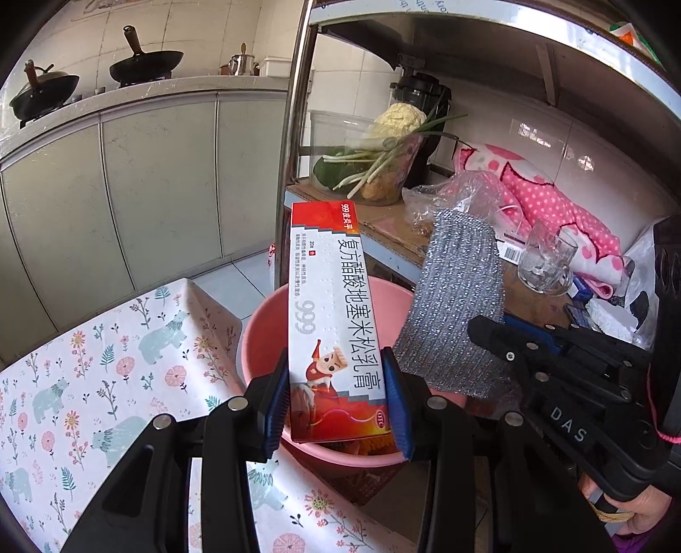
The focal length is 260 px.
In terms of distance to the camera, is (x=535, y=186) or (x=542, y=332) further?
(x=535, y=186)

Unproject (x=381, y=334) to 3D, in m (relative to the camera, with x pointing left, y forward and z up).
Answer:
(-0.059, 0.352, -0.063)

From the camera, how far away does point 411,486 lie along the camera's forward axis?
1.149 ft

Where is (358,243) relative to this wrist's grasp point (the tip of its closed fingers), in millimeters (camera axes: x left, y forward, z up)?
(-11, 13, 60)

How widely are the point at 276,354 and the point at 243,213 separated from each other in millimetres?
850

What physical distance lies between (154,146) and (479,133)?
92.2 cm

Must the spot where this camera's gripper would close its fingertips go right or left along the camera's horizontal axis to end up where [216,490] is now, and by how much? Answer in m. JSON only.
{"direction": "left", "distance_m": 0.028}

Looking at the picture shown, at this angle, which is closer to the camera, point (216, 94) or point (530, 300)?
point (530, 300)

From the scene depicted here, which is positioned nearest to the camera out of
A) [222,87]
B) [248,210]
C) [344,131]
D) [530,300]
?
[530,300]

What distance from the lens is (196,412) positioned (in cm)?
17.2

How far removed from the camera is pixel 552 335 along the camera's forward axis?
0.118 m

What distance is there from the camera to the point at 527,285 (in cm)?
32.2

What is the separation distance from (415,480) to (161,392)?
42.4 centimetres

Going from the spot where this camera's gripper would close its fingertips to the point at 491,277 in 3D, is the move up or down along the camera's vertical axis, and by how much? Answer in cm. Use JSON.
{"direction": "up", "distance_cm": 4.2}

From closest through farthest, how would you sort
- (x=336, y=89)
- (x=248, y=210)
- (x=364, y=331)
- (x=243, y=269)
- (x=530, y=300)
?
(x=364, y=331) → (x=530, y=300) → (x=336, y=89) → (x=248, y=210) → (x=243, y=269)

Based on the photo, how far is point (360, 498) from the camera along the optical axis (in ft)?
1.007

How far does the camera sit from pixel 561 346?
0.365ft

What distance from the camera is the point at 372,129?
0.359m

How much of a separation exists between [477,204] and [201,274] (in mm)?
1039

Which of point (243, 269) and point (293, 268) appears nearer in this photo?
point (293, 268)

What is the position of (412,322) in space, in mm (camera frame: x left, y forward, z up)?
(-50, 172, -22)

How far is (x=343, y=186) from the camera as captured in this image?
43.3cm

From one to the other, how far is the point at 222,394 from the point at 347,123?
1.361ft

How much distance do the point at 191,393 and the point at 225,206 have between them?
2.861 feet

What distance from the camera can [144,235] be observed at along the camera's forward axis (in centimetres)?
70.5

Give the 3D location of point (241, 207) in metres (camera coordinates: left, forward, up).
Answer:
(0.383, 0.952, 0.321)

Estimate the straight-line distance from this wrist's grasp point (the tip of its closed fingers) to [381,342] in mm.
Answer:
238
